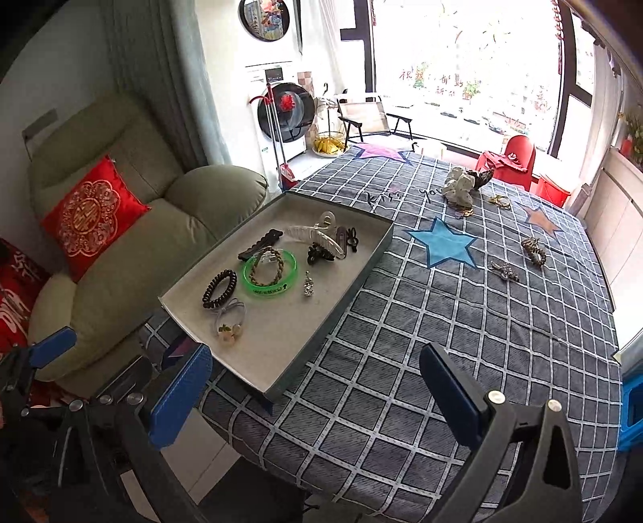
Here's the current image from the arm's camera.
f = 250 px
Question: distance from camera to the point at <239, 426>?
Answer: Roughly 20.9 cm.

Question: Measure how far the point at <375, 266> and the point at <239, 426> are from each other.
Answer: Just about 26.4 cm.

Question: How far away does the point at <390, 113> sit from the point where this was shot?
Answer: I'd say 157.6 cm.

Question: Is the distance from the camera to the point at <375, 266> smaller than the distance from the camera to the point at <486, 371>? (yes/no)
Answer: No

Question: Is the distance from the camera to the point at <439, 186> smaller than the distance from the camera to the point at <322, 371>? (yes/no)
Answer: No

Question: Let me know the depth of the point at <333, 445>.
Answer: It's about 19.1 cm away.

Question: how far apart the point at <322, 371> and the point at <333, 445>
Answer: My estimate is 8.1 cm.

